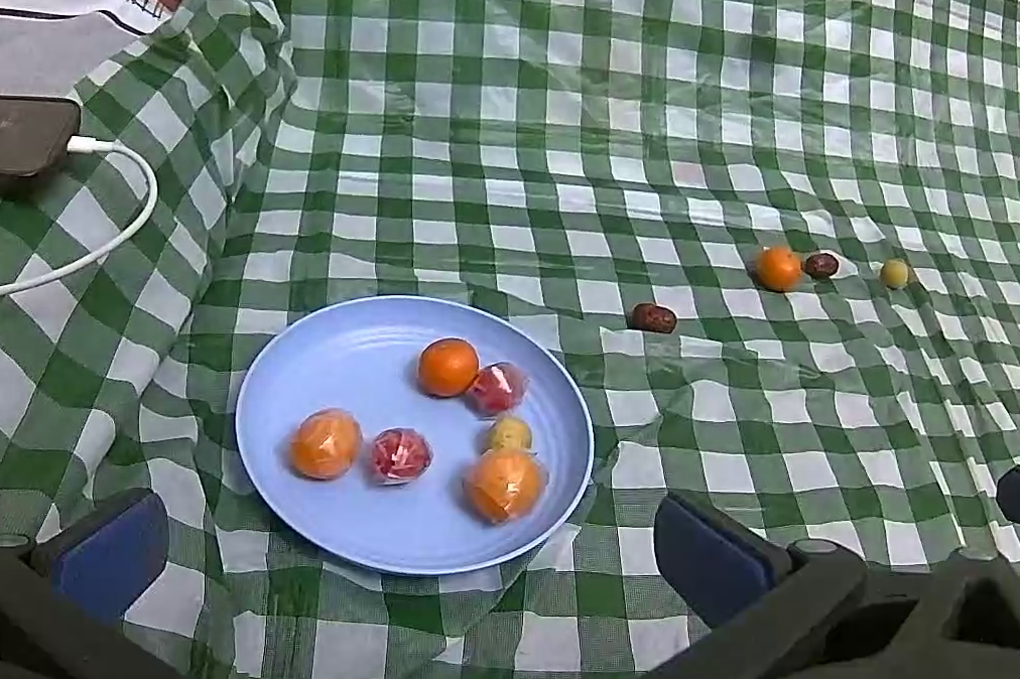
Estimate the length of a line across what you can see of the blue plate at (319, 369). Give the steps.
True size ≈ 19.7 cm
Edges: (236, 436), (590, 436)
Apparent size = 590 - 236 = 354 px
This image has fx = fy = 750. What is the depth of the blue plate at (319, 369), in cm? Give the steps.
Depth = focal length * true size / apparent size = 750 * 19.7 / 354 = 41.7 cm
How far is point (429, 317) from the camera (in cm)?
48.1
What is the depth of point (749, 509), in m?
0.407
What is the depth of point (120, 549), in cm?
11.5
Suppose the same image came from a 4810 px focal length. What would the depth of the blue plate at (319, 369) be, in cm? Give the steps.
Depth = focal length * true size / apparent size = 4810 * 19.7 / 354 = 267.7 cm
